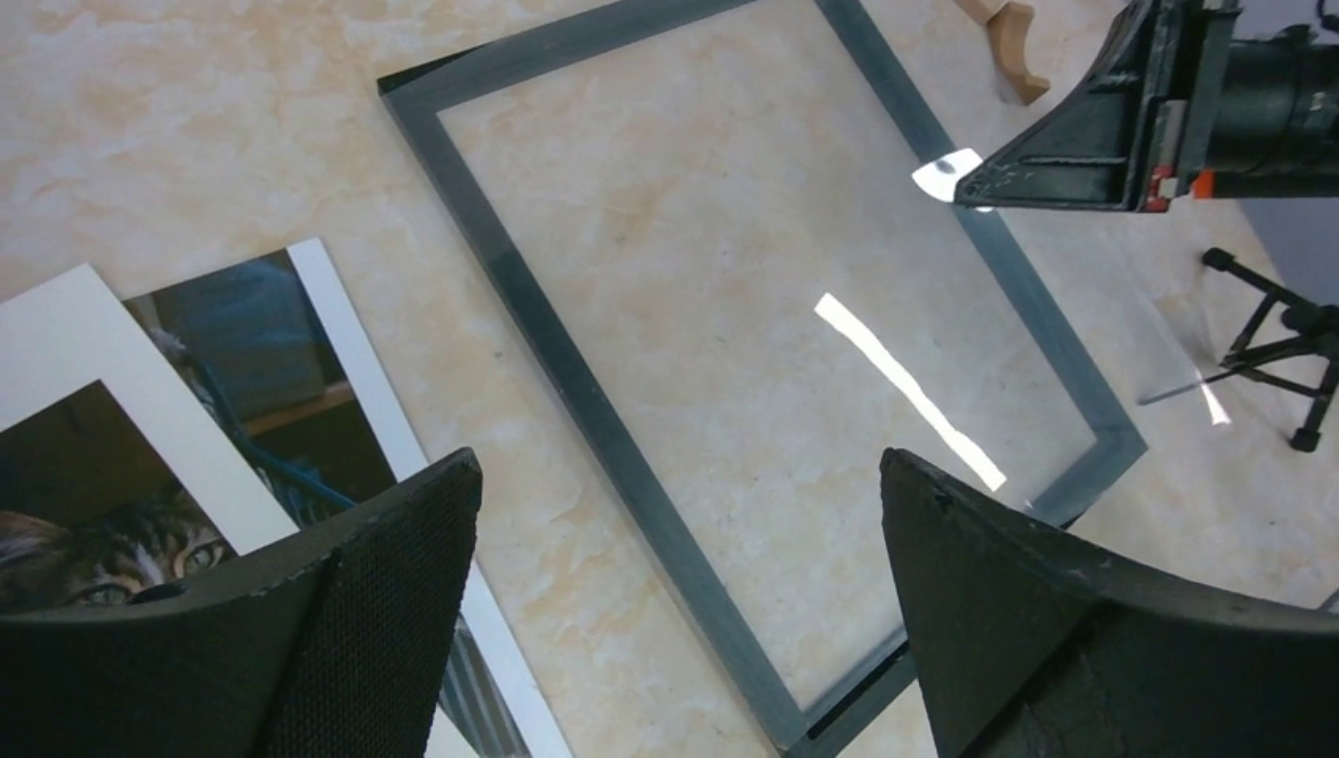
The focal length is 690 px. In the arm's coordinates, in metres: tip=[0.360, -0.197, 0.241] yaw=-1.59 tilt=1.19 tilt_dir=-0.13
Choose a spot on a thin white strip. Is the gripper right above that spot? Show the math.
Thin white strip: pixel (829, 308)
Spot straight below the gripper: (555, 541)
Error right in the image ≈ 0.165 m
Error up in the image ≈ 0.150 m
Image right, in the arm's axes = (cos(yaw), sin(yaw)) = (cos(-1.59), sin(-1.59)) = (-0.019, -1.000)
Image up, in the arm's axes = (-sin(yaw), cos(yaw)) = (1.000, -0.019)
Move = error right · image right + error up · image up = 0.165 · (-0.019, -1.000) + 0.150 · (1.000, -0.019) = (0.147, -0.168) m
Goal = tip + move = (0.360, -0.197) + (0.147, -0.168) = (0.507, -0.365) m
Length of the move = √(0.147² + (-0.168)²) = 0.223 m
Lined up (within 0.02 m)? 0.223 ≥ 0.02, so no
